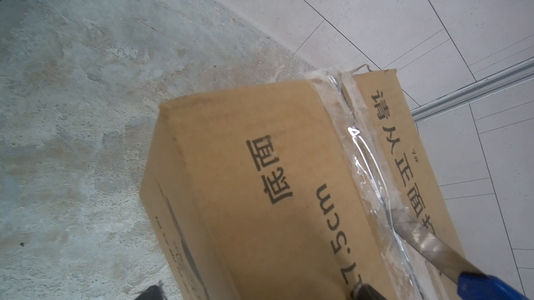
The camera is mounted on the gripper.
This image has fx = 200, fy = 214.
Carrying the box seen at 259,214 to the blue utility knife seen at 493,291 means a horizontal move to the right in the frame.
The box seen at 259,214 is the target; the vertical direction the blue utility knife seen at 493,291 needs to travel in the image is up.
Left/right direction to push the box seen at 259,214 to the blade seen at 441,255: right.
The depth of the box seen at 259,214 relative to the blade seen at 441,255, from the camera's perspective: closer.
